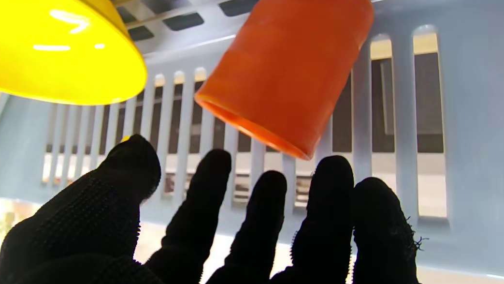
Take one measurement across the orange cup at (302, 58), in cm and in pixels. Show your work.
True size ≈ 5.7 cm
Endpoints: (241, 27), (346, 80)
Size in pixels = sqrt((346 - 241)^2 + (80 - 27)^2) = 118 px
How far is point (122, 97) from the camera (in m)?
0.203
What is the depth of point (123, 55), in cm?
16.3
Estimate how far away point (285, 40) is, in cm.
11.8
